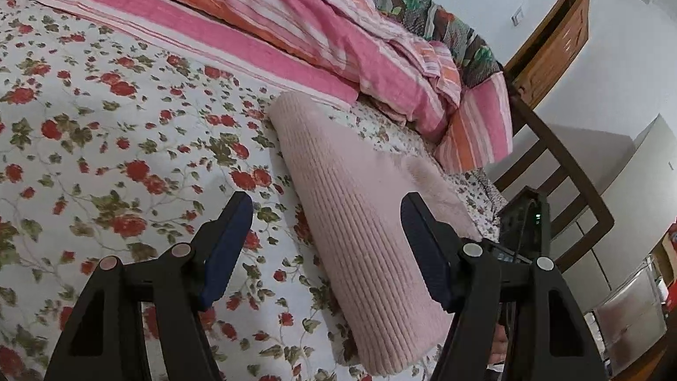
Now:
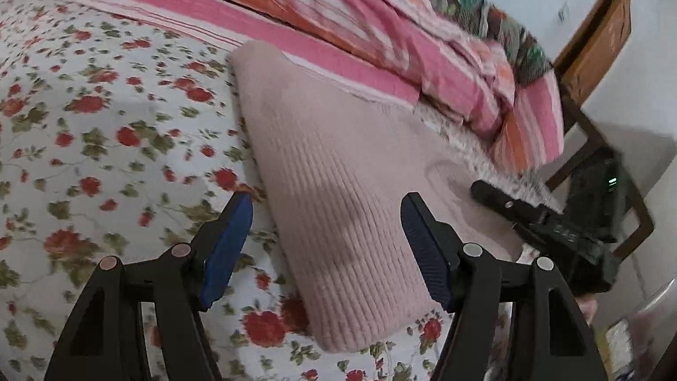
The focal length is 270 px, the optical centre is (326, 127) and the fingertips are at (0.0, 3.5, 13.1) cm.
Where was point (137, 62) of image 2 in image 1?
[70, 56]
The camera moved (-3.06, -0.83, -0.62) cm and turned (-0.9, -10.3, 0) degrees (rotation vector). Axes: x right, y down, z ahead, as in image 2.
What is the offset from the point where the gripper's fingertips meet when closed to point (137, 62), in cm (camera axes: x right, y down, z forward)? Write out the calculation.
Match in image 1: (70, 56)
Lens distortion: too large to triangulate
Depth ≈ 20.7 cm
Right of the camera ≈ -18.1 cm
Down from the camera ≈ -6.2 cm
From the fingertips = (right, down, depth) - fingertips = (-18.1, -6.2, 20.7) - (0.0, 3.5, 13.1) = (-18.1, -9.7, 7.6) cm
Is that point where the fingertips would close? no
